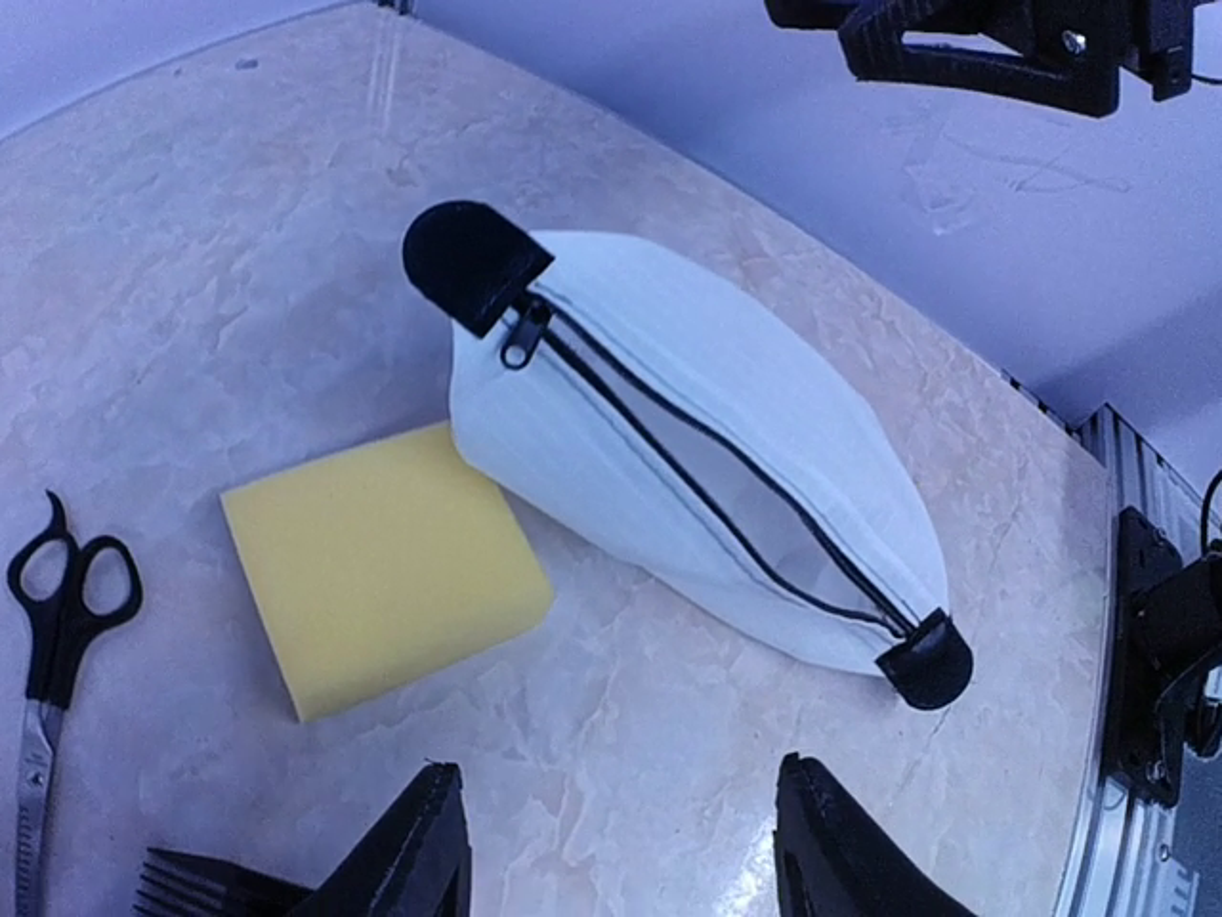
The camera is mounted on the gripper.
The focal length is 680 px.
Not the length, the width: how wide is the white zip pouch located at x=631, y=392? A rough figure will do. Answer in a sentence.
The width of the white zip pouch located at x=631, y=392 is 89 mm.

the depth at the white zip pouch located at x=631, y=392? A rough figure will do. Answer in a sentence.
In this image, the depth of the white zip pouch located at x=631, y=392 is roughly 185 mm.

